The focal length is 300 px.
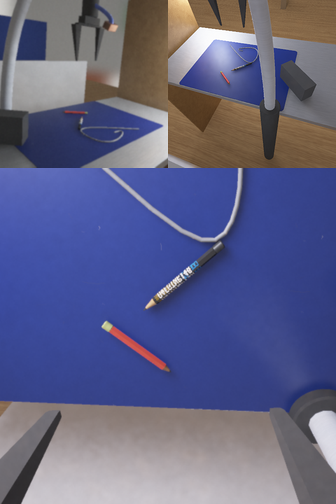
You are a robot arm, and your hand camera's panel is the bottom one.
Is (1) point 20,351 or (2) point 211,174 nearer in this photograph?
(2) point 211,174

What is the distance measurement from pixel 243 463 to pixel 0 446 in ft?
2.029

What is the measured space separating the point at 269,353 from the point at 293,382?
2.46 inches

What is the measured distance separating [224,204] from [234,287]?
0.095 metres

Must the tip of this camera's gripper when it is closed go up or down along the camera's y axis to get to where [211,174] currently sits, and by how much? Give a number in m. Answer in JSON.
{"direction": "up", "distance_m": 0.206}

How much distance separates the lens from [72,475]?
70.2 centimetres

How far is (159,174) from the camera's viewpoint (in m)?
0.314

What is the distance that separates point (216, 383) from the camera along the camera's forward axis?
16.77 inches

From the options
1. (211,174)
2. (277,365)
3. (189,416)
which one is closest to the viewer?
(211,174)

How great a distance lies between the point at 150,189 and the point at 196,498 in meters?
0.616

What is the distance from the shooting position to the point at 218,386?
0.428 metres

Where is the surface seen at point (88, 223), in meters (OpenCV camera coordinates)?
(-0.089, -0.127, 0.340)

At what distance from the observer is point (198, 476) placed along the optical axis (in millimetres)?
701

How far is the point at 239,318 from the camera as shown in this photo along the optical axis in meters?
0.380

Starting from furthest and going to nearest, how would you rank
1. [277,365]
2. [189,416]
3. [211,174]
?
1. [189,416]
2. [277,365]
3. [211,174]

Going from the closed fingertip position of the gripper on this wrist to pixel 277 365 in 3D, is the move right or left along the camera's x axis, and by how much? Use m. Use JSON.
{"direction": "right", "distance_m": 0.154}

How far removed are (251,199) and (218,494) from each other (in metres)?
0.607

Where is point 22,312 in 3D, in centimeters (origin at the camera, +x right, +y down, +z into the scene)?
(-18.8, -3.0, 39.3)

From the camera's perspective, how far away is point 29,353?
1.380 feet

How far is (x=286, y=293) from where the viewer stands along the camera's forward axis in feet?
1.188

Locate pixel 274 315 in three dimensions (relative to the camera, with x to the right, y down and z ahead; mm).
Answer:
(137, -26, 376)

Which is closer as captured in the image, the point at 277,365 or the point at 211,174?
the point at 211,174

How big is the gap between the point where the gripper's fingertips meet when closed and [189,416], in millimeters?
778

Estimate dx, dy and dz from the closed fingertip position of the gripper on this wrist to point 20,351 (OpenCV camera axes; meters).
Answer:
(-0.202, -0.014, 0.280)

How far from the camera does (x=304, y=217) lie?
32.3 cm

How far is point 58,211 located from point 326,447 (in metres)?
0.430
